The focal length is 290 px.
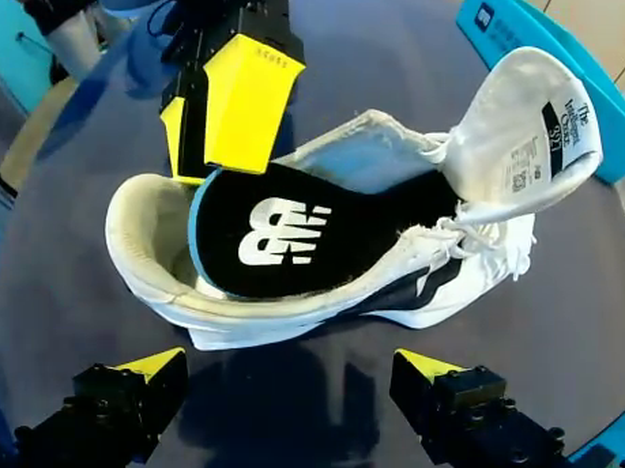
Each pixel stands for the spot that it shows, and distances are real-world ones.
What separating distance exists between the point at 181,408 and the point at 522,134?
0.25 metres

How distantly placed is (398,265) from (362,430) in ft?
0.46

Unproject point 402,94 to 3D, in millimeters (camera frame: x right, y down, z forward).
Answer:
(106, -162, 294)

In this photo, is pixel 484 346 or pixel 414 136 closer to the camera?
pixel 414 136

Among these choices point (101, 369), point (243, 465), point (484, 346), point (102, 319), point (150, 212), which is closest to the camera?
point (101, 369)

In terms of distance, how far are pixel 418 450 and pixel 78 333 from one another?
28.3 cm

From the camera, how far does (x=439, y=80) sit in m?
0.32

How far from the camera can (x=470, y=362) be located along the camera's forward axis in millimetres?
187

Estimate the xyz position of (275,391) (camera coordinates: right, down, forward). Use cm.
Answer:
(-2.3, 10.5, 17.0)

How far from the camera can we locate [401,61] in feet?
1.07

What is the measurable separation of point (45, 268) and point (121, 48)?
1.201 ft

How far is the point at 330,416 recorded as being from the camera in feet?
0.54

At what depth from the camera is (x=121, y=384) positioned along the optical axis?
0.182 ft

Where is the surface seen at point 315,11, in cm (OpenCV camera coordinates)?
(1.3, -37.1, 37.2)

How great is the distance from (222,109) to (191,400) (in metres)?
0.18

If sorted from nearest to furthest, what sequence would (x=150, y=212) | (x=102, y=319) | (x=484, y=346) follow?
(x=150, y=212)
(x=102, y=319)
(x=484, y=346)

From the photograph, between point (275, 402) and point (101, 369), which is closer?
point (101, 369)

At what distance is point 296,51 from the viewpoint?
85 mm

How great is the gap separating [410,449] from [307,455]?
7.7cm

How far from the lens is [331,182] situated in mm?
145

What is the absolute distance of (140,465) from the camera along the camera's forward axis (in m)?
0.13

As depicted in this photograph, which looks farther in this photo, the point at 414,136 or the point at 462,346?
the point at 462,346

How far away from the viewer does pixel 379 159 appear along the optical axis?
0.435 feet
